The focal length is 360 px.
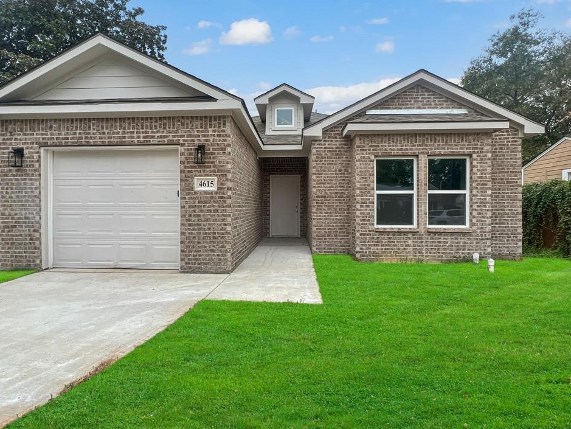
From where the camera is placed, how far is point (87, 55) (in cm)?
735

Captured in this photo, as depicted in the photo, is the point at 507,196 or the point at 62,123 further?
the point at 507,196

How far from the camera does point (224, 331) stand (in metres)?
4.12

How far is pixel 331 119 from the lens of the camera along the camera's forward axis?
995cm

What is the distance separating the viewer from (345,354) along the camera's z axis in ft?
11.6

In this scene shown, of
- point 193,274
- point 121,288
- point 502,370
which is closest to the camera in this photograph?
point 502,370

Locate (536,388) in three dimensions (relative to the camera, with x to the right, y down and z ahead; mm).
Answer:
(1972, 1371, 2909)

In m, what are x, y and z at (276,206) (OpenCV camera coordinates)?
(-0.38, -0.32, 14.94)

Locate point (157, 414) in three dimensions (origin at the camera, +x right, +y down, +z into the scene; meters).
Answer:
(-0.89, 1.38, 2.47)

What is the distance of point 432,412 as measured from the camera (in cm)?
256

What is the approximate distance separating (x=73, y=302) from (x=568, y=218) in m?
11.6

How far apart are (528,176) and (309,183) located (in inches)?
490

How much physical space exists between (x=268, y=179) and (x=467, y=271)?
344 inches

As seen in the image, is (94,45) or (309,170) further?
(309,170)

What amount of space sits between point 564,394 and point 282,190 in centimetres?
1241

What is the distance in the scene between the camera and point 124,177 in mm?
7784

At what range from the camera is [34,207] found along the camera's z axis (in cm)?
761

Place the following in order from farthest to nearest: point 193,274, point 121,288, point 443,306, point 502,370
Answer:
point 193,274, point 121,288, point 443,306, point 502,370

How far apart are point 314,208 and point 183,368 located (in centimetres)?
752

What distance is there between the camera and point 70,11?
23.0 meters

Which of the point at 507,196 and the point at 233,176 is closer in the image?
the point at 233,176

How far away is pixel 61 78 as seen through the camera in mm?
7666

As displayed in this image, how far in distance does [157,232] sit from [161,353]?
184 inches
